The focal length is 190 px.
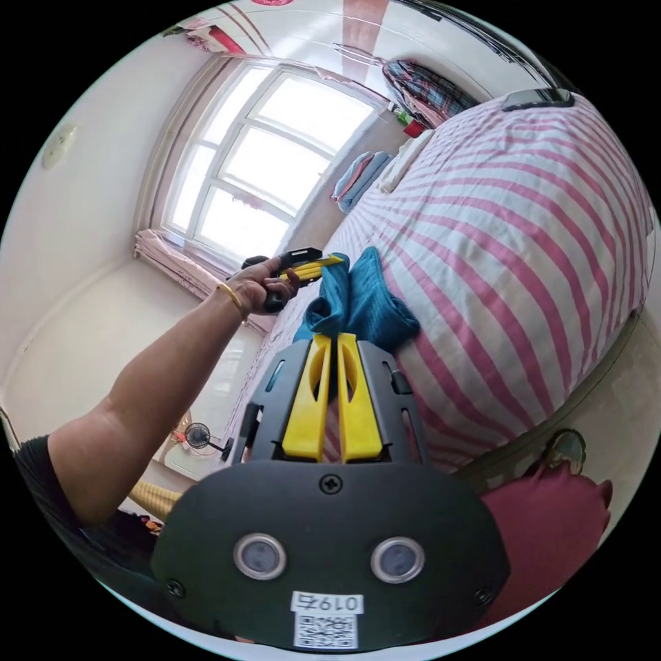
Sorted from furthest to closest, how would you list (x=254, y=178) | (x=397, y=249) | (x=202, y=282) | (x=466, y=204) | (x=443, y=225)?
(x=202, y=282) > (x=254, y=178) > (x=397, y=249) > (x=443, y=225) > (x=466, y=204)

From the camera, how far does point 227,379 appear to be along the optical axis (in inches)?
85.41

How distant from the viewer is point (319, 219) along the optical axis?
216.8cm

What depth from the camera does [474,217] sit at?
0.554 ft

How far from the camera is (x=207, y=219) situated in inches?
94.74

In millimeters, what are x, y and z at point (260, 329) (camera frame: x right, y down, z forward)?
(-1116, -101, 2860)

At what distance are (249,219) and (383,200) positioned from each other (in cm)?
250.8

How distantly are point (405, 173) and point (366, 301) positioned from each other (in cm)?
75.4

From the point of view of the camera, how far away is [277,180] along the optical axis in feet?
6.897

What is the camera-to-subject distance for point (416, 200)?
0.357 m

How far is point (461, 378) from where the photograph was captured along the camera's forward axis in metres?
0.166

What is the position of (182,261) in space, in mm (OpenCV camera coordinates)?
(-2354, -1156, 2354)

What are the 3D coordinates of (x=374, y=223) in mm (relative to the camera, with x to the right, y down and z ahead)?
(155, -420, 645)

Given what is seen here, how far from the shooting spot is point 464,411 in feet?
0.591

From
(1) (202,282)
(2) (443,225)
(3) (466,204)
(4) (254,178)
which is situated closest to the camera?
(3) (466,204)

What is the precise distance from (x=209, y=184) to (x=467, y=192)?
11.394 feet

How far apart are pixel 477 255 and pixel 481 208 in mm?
74

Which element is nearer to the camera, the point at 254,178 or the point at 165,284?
the point at 254,178

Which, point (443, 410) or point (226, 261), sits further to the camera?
point (226, 261)

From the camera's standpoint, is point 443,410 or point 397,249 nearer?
point 443,410

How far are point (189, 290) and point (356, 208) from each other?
282.9 cm

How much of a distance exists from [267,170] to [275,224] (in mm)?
821

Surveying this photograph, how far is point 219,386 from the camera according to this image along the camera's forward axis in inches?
80.84
